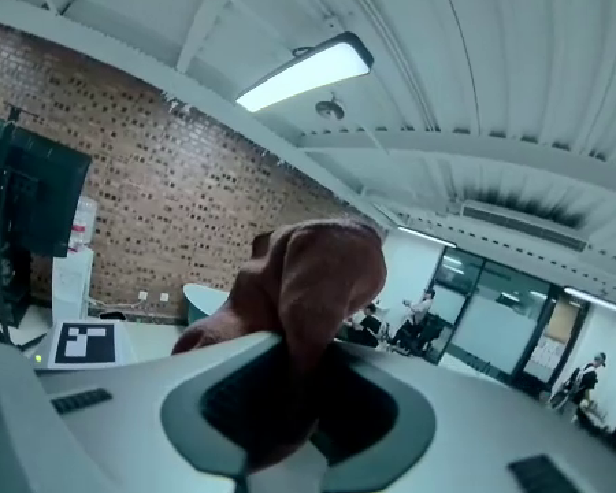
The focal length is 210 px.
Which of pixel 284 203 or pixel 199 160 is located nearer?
pixel 199 160

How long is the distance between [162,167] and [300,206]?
1.863 metres

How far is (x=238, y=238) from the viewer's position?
2530 mm

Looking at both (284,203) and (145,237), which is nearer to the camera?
(145,237)

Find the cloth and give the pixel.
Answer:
[312,274]

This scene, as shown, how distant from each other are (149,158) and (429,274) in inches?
209.23

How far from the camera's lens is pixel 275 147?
7.843 feet

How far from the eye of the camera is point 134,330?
1.832 m

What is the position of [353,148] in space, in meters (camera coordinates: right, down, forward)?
(0.478, -0.997, 1.974)

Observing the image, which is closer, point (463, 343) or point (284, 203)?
point (284, 203)

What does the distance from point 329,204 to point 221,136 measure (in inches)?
78.65

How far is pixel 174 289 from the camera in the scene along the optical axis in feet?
7.195

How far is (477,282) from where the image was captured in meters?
3.848

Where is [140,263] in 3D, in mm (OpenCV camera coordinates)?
(-1776, 211, 1843)

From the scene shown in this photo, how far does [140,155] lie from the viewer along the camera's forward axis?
59.15 inches

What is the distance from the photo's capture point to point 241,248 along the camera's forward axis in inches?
102.43

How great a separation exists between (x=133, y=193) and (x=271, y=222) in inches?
66.08

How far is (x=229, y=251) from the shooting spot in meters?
2.510
